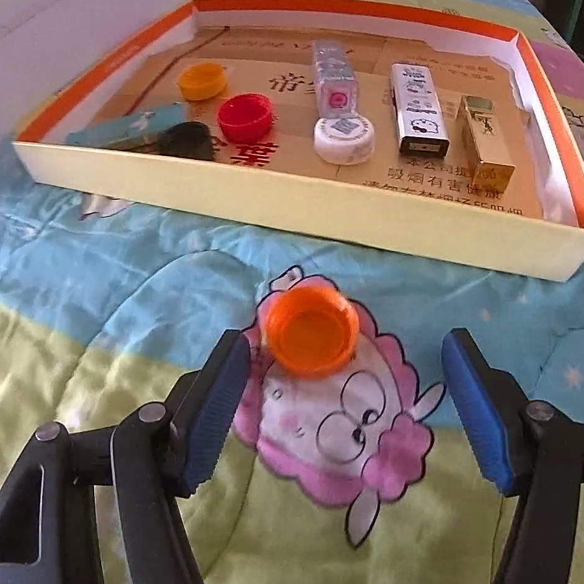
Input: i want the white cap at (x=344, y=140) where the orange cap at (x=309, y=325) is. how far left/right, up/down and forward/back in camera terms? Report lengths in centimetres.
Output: Left 1.1 centimetres, down 7.7 centimetres and back 5.0 centimetres.
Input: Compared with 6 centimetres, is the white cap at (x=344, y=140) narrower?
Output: Yes.
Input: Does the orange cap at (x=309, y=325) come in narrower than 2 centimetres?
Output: No.
